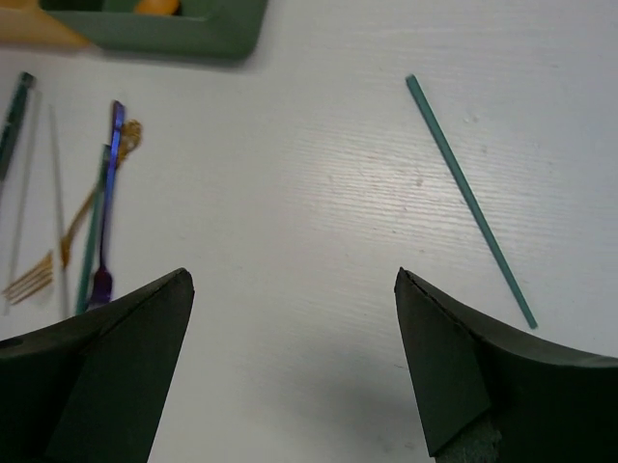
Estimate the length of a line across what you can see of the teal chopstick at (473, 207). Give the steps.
Physical span ≈ 19.0 cm
Edge pixels: (409, 76), (533, 328)
Apparent span = √((533 - 409)² + (328 - 76)²) = 281 px
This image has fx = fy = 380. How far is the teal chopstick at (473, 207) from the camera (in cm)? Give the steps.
Depth = focal length × physical span / apparent span = 380 × 19.0 / 281 = 25.7 cm
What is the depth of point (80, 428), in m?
0.077
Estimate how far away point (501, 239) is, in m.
0.246
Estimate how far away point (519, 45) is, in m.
0.252
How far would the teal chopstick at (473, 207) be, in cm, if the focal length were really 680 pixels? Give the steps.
Depth = focal length × physical span / apparent span = 680 × 19.0 / 281 = 46.0 cm
